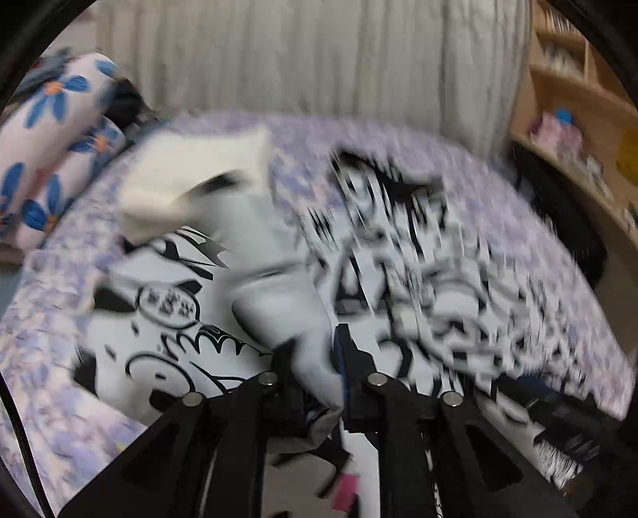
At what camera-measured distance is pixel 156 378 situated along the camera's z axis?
0.141m

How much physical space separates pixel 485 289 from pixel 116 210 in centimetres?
70.3

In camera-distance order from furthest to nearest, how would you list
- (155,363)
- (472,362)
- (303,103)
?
(303,103), (472,362), (155,363)

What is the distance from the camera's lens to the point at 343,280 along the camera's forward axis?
0.310 metres

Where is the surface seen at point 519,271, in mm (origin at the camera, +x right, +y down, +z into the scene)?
(413, 3, 377)

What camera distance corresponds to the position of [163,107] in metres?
0.887

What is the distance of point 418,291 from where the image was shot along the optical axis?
1.012ft

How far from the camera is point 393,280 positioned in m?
0.319

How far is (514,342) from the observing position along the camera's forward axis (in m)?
0.255

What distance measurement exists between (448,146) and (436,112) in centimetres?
32.9

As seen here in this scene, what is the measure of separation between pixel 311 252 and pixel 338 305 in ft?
0.313

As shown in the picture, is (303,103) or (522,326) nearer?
(522,326)

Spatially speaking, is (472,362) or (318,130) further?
(318,130)

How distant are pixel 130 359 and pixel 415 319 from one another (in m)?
0.299

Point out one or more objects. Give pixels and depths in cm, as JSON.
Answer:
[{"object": "purple floral sheet", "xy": [518, 207], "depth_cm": 60.4}, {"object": "pleated wall", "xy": [299, 59], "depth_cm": 86.4}, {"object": "folded cream fleece", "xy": [192, 179], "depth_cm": 32.9}]

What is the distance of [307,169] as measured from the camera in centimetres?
52.7

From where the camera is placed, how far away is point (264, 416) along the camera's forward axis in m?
0.064

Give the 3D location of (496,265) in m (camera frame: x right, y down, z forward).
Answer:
(0.340, -0.007, 0.377)
